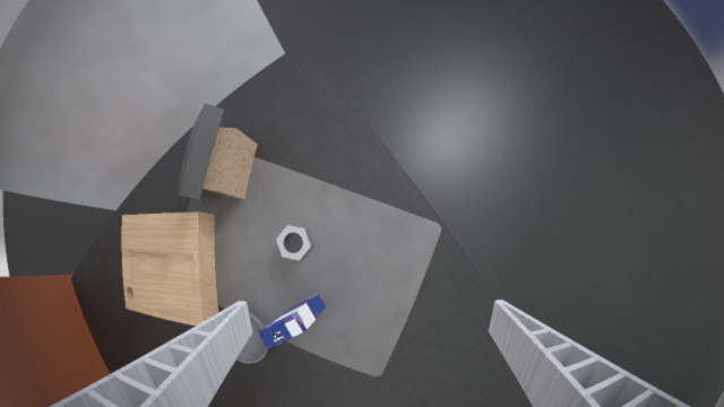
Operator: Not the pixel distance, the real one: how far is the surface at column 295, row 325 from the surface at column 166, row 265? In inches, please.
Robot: 9 inches
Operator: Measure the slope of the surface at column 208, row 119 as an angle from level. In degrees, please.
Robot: 47°
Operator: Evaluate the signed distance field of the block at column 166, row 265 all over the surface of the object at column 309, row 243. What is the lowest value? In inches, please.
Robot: 4 inches
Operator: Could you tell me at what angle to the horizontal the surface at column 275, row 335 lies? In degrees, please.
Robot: 0°
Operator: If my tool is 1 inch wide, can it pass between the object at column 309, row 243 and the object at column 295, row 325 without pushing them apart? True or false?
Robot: True
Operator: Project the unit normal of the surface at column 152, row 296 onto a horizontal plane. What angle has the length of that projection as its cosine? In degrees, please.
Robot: 90°
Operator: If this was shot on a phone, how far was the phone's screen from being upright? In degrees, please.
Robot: 82°
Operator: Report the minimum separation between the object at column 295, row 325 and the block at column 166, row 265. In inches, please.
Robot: 4 inches
